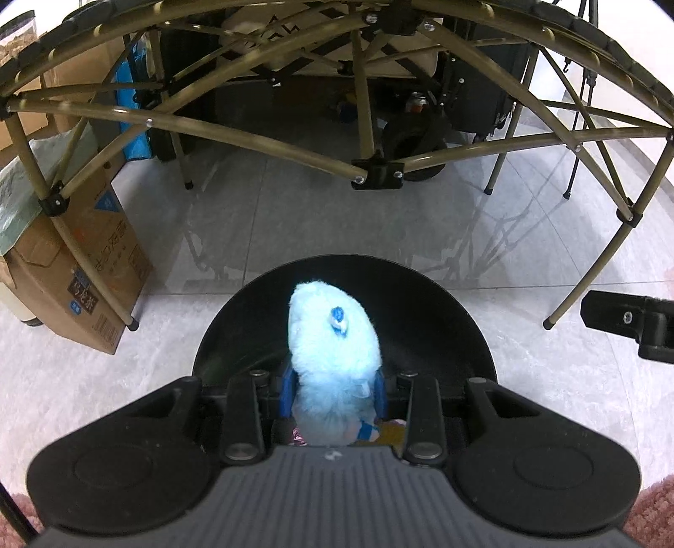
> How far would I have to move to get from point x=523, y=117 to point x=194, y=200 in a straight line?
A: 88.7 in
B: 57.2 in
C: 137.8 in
B
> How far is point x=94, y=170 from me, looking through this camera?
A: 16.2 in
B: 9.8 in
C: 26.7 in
B
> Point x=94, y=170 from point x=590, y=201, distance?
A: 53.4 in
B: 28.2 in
A
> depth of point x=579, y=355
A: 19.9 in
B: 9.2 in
A
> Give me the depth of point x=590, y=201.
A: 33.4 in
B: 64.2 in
A
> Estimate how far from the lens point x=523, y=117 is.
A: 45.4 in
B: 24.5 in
A
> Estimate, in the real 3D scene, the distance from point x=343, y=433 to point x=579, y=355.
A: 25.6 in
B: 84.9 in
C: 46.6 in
A
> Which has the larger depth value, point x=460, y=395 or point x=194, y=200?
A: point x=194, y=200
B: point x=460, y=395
A
